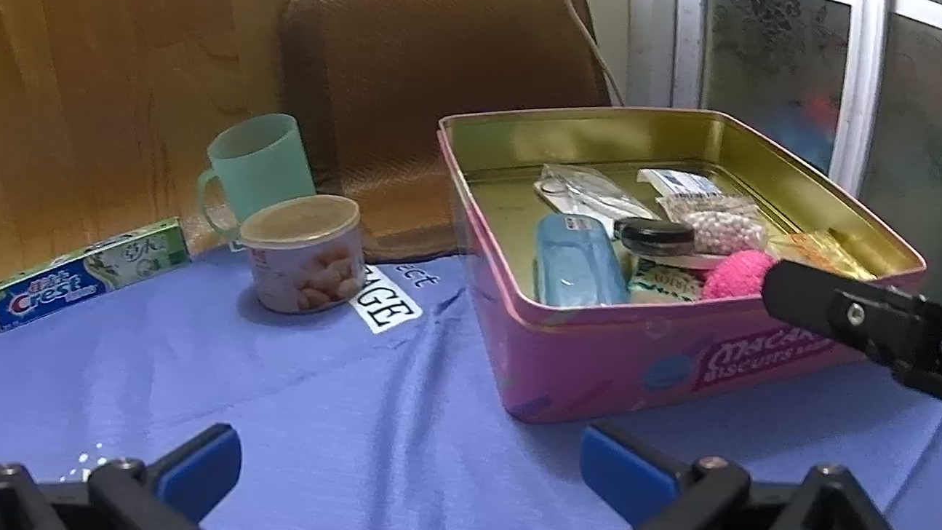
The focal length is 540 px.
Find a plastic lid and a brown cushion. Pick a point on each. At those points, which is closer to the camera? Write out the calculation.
Plastic lid: pixel (300, 220), depth: about 35.5 cm
Brown cushion: pixel (441, 79), depth: about 50.0 cm
Depths: 35.5 < 50.0
Closer to the camera: plastic lid
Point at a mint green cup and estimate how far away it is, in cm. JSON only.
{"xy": [256, 170], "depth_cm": 39.9}
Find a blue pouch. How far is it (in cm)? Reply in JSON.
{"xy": [576, 261], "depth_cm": 31.0}
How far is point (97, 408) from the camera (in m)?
0.28
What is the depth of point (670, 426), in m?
0.24
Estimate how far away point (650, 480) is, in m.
0.10
